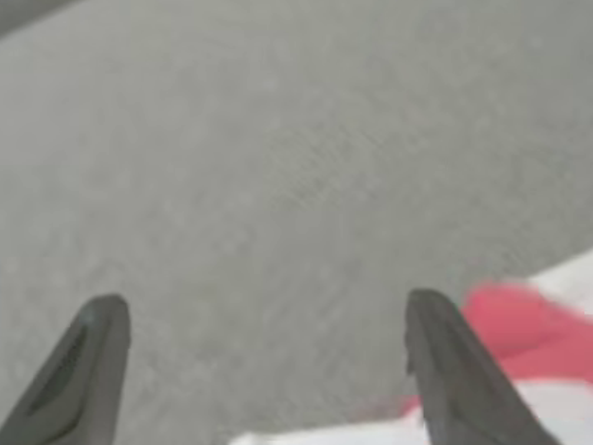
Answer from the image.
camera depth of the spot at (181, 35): 25.6 cm
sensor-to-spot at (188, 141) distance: 22.4 cm
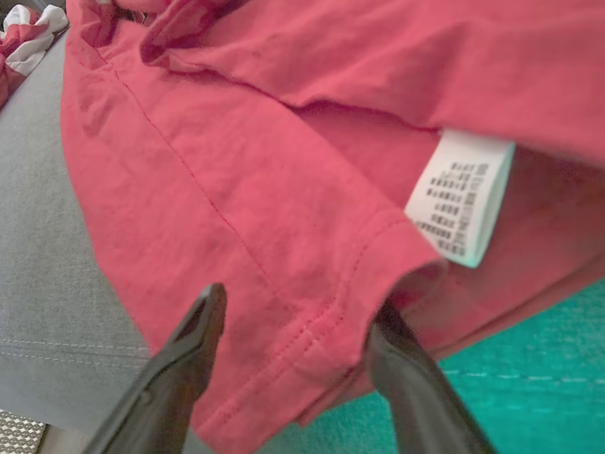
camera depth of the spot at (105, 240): 13.7 cm
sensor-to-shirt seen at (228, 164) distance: 11.8 cm
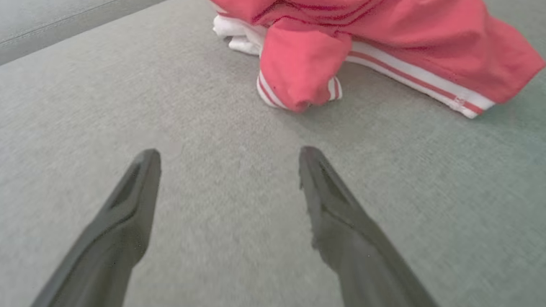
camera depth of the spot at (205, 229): 17.4 cm
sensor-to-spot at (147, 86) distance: 24.9 cm
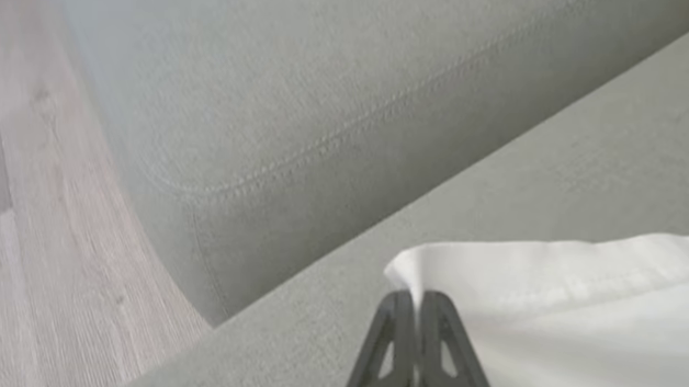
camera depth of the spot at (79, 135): 109.8 cm
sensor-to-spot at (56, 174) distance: 103.7 cm
